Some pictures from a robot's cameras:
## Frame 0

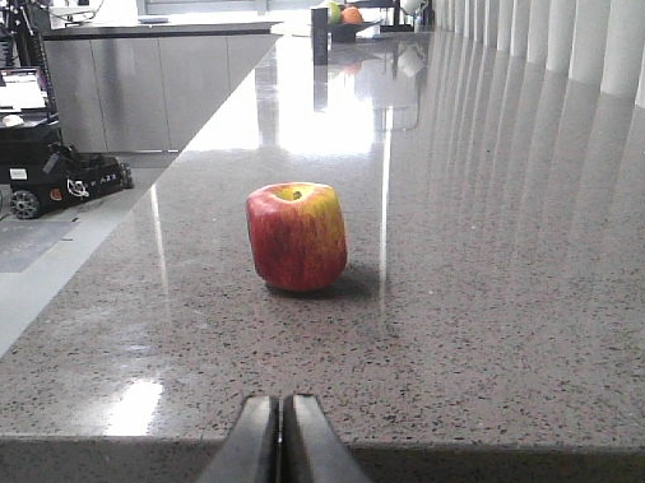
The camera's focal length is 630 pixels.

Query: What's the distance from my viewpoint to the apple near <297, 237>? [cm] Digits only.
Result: 38.8
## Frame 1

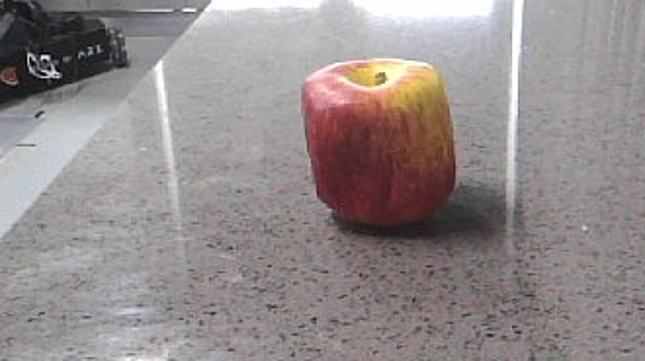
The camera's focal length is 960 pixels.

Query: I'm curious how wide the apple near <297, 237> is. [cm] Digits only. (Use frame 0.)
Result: 6.1
